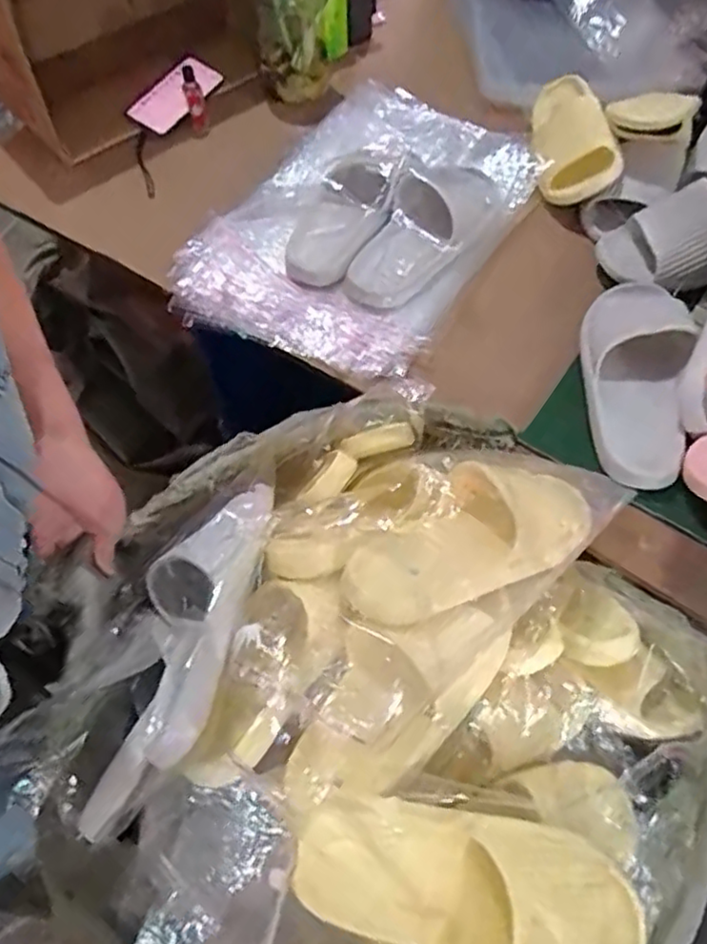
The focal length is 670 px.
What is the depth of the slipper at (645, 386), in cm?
73.1
